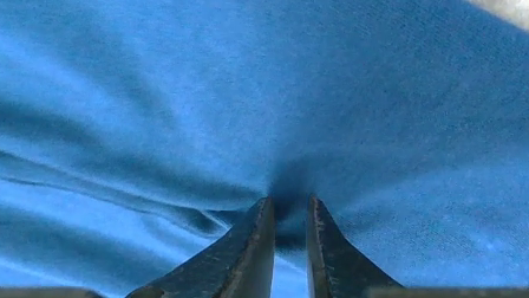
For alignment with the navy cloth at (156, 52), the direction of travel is left.
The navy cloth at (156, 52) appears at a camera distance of five inches.
